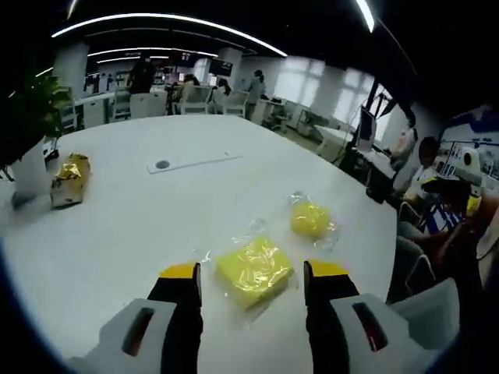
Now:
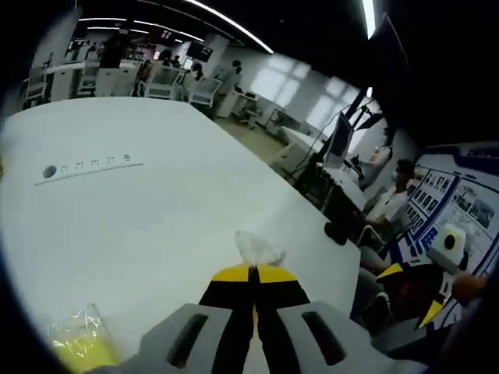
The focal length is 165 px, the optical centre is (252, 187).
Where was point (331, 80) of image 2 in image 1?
[347, 72]
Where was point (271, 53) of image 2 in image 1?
[285, 56]
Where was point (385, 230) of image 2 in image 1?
[420, 206]
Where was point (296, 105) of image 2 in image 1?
[321, 103]
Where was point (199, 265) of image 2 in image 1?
hidden
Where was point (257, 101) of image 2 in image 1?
[284, 105]
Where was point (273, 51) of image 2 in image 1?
[286, 54]
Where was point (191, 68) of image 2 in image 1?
[216, 84]
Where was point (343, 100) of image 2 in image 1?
[363, 90]
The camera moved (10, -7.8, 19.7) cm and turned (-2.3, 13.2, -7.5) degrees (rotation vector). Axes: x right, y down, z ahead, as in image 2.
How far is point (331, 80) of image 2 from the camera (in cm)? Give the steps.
Same point in image 1: (347, 72)
Lens distortion: too large to triangulate
Estimated depth ≈ 351.5 cm
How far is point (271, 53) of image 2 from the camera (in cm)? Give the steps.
Same point in image 1: (285, 56)
Lens distortion: too large to triangulate
Estimated depth ≈ 407.9 cm
